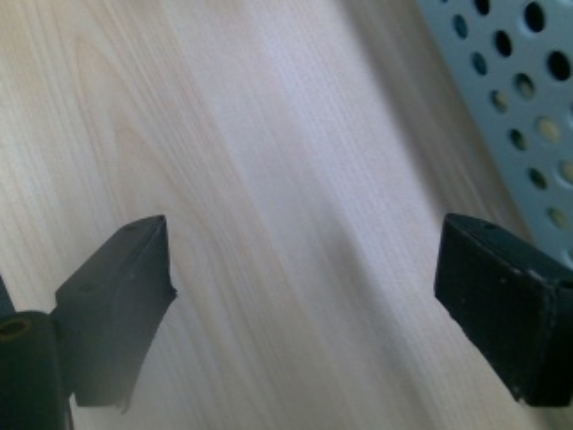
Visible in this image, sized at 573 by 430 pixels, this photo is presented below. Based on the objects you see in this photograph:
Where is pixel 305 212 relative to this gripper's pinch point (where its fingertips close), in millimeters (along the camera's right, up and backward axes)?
(4, 8, -45)

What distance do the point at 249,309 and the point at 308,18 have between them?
0.399 ft

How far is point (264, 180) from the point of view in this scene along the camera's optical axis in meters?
0.158

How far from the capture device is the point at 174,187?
15.7 centimetres

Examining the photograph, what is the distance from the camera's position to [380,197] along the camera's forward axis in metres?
0.159

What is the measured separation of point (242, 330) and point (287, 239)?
1.60 inches

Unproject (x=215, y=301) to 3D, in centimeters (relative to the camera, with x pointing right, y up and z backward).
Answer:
(-2.9, -3.5, -15.6)

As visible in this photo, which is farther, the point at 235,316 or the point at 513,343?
the point at 235,316

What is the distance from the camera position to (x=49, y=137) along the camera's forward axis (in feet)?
0.516

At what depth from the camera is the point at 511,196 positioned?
15.8cm

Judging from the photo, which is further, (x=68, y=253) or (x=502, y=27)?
(x=68, y=253)

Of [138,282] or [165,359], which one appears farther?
[165,359]

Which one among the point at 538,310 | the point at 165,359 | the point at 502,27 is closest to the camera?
the point at 538,310

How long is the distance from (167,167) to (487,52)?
0.405ft

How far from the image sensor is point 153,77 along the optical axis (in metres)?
0.159

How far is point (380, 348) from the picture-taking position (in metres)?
0.155

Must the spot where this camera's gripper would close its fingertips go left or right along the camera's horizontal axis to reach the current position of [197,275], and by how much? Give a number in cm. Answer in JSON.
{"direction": "left", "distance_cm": 3.9}

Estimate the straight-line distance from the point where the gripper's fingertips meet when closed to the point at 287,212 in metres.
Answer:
0.046

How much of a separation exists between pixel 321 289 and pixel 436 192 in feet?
0.197

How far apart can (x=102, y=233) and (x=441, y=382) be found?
14.8cm

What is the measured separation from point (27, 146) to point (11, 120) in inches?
0.51

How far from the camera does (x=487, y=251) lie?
0.081 meters

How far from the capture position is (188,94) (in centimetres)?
15.9

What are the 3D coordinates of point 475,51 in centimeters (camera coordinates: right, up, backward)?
(6.5, 5.7, -13.7)

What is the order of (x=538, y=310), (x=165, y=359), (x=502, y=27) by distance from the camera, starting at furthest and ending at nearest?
1. (x=165, y=359)
2. (x=502, y=27)
3. (x=538, y=310)

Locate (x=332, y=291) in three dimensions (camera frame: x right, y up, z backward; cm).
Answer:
(1.8, -3.0, -15.6)

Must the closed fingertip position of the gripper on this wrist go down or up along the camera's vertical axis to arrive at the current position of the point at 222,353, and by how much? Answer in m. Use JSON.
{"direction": "down", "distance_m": 0.049}
